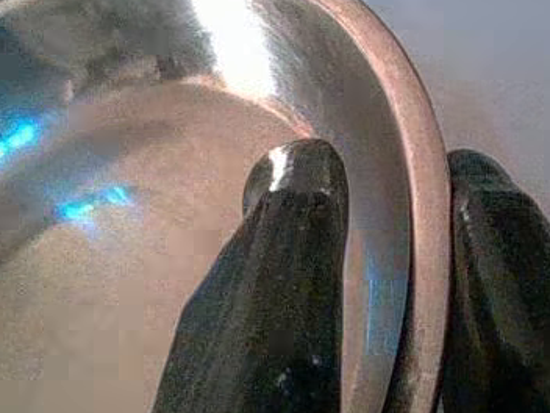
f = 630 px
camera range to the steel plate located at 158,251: 0.158 metres
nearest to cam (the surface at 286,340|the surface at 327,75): the surface at 286,340
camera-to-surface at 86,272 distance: 0.164 metres
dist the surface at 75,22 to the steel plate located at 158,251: 0.066 metres
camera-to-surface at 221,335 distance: 0.065 metres
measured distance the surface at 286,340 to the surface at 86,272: 0.112 metres
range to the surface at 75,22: 0.172 metres
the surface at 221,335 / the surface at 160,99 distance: 0.118 metres
